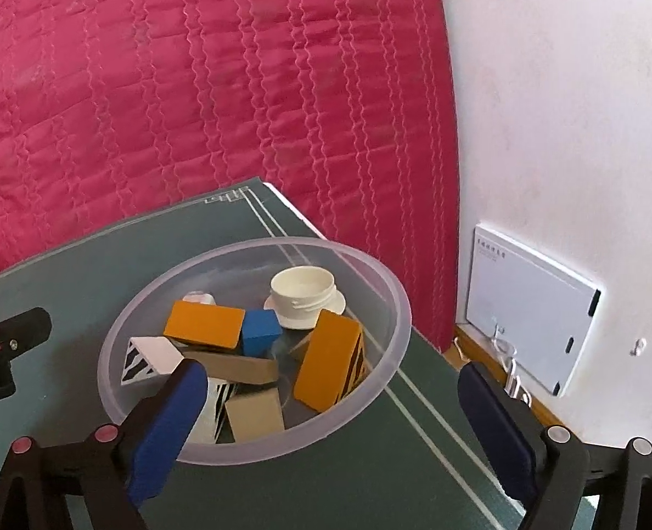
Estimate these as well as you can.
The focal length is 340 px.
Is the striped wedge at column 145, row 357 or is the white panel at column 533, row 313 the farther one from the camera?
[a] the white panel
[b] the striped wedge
a
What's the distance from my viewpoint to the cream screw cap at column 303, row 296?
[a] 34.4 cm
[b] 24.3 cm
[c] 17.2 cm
b
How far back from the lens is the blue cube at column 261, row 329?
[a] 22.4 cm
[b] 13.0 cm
a
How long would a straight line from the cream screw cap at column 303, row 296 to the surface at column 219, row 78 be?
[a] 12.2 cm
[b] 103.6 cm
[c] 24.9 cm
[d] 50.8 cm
d
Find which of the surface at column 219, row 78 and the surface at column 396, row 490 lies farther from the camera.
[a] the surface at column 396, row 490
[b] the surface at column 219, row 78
b
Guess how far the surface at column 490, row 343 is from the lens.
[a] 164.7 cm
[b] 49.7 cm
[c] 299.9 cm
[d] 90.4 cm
d
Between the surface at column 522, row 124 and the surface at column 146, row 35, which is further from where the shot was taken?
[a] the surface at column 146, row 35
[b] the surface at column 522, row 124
b
